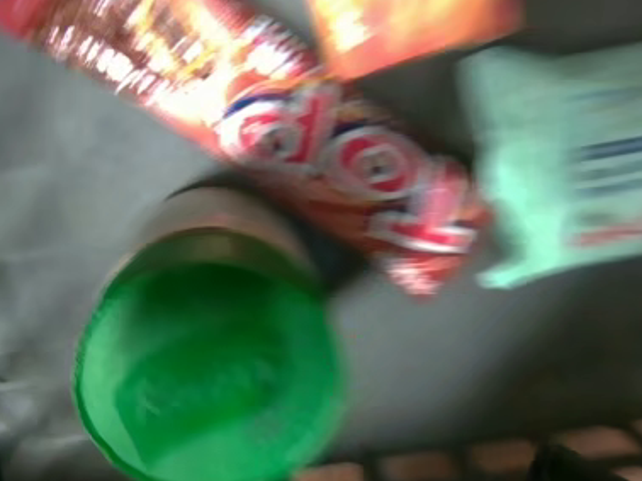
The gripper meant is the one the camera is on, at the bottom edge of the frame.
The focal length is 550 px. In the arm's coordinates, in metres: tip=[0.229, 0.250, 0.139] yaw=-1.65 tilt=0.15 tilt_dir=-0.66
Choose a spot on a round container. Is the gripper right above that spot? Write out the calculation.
Round container: at (211, 390)
Where the gripper would land: (243, 383)
Gap right in the picture ≈ -0.007 m
Gap up in the picture ≈ -0.002 m
Picture right, in the arm's axes = (cos(yaw), sin(yaw)) = (cos(-1.65), sin(-1.65)) = (-0.079, -0.997)
Picture up, in the arm's axes = (-sin(yaw), cos(yaw)) = (0.997, -0.079)
Move = gap right × picture right + gap up × picture up = -0.007 × (-0.079, -0.997) + (-0.002) × (0.997, -0.079) = (-0.001, 0.007) m
New position = tip + move = (0.229, 0.250) + (-0.001, 0.007) = (0.228, 0.257) m
Distance to move = √((-0.001)² + 0.007²) = 0.007 m
Lined up (within 0.02 m)? 0.007 < 0.02, so yes
